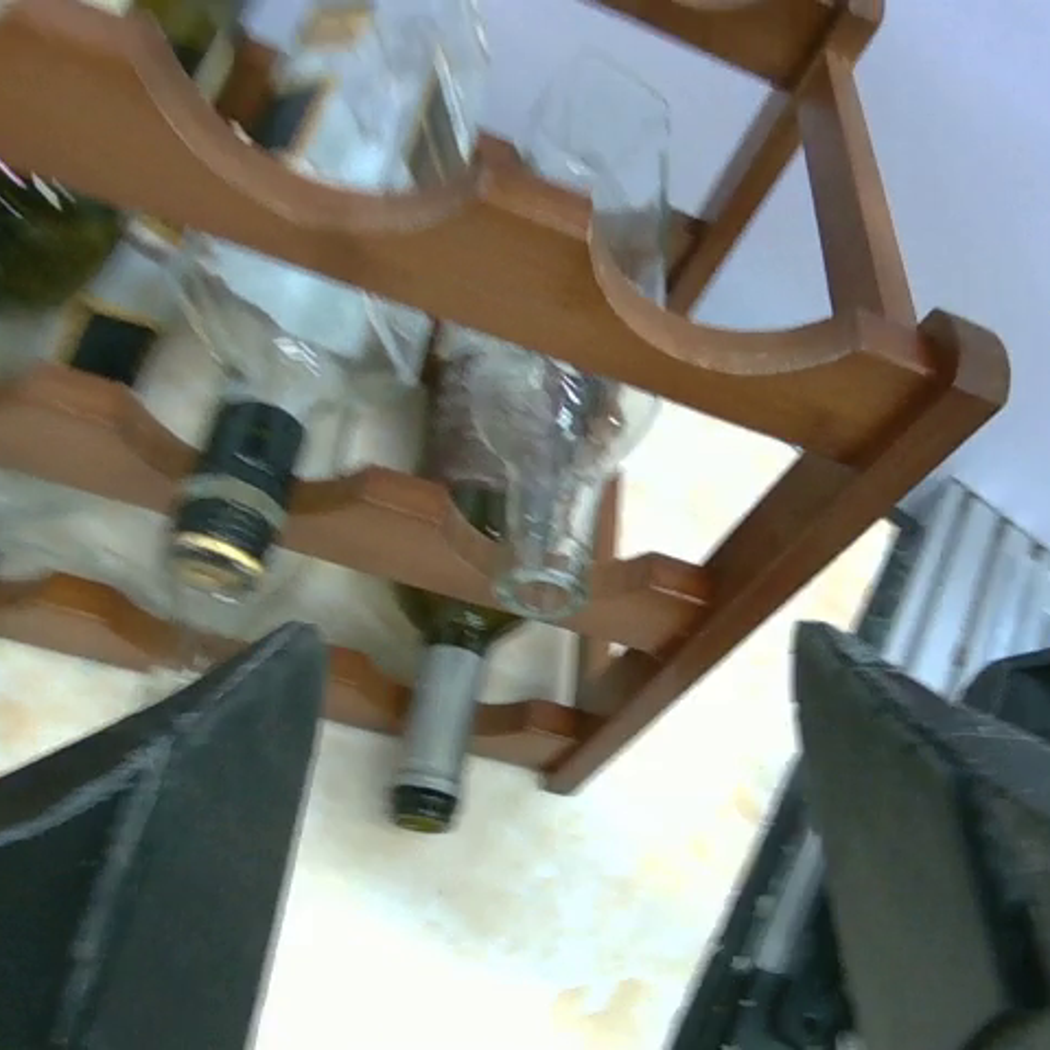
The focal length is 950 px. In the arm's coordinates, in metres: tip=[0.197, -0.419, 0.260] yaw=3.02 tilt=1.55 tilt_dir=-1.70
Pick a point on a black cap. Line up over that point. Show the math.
Black cap: at (421, 808)
Going straight down, the gripper lands at: (293, 1000)
Offset right in the image ≈ 0.032 m
Offset up in the image ≈ 0.062 m
Image right, in the arm's axes = (cos(yaw), sin(yaw)) = (cos(3.02), sin(3.02)) = (-0.993, 0.121)
Image up, in the arm's axes = (-sin(yaw), cos(yaw)) = (-0.121, -0.993)
Move = offset right * image right + offset up * image up = 0.032 * (-0.993, 0.121) + 0.062 * (-0.121, -0.993) = (-0.039, -0.058) m
Target = tip + move = (0.197, -0.419) + (-0.039, -0.058) = (0.158, -0.477) m
Length of the move = sqrt((-0.039)^2 + (-0.058)^2) = 0.070 m
Lined up before moving (within 0.02 m)? 0.070 >= 0.02, so no
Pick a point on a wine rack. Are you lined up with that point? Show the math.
Wine rack: at (53, 88)
Going straight down, the gripper lands at: (293, 1000)
Offset right in the image ≈ -0.108 m
Offset up in the image ≈ 0.107 m
Image right, in the arm's axes = (cos(yaw), sin(yaw)) = (cos(3.02), sin(3.02)) = (-0.993, 0.121)
Image up, in the arm's axes = (-sin(yaw), cos(yaw)) = (-0.121, -0.993)
Move = offset right * image right + offset up * image up = -0.108 * (-0.993, 0.121) + 0.107 * (-0.121, -0.993) = (0.094, -0.119) m
Target = tip + move = (0.197, -0.419) + (0.094, -0.119) = (0.291, -0.538) m
Length of the move = sqrt(0.094^2 + (-0.119)^2) = 0.152 m
Lined up (within 0.02 m)? 0.152 >= 0.02, so no
